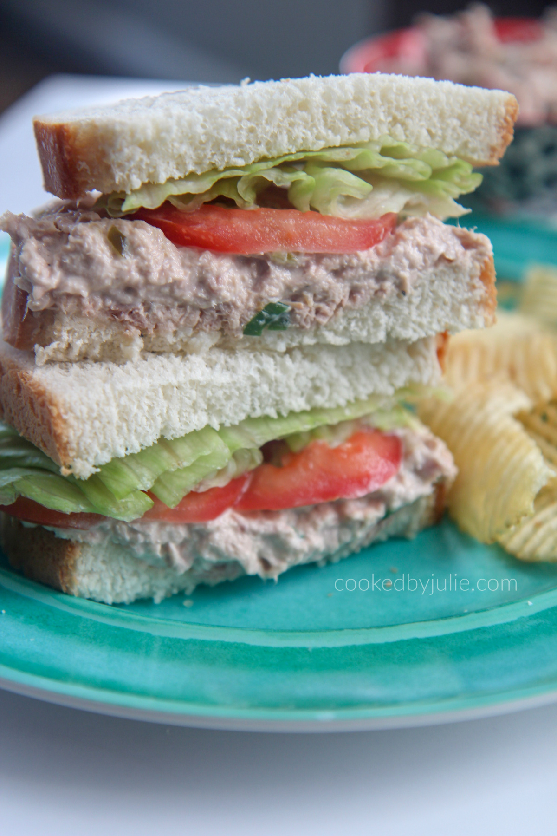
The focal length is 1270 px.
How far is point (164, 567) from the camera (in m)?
0.306
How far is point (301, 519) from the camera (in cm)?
31.8
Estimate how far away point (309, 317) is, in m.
0.302
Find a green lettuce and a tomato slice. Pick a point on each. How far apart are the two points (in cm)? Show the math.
Green lettuce: at (325, 183), depth ≈ 29.4 cm
Tomato slice: at (267, 231), depth ≈ 29.0 cm
Offset across the image ≈ 1.8 cm
Depth offset = 29.4 - 29.0 = 0.4 cm
Straight-line distance = √(offset across the image² + depth offset²) = √(1.8² + 0.4²) = 1.8 cm
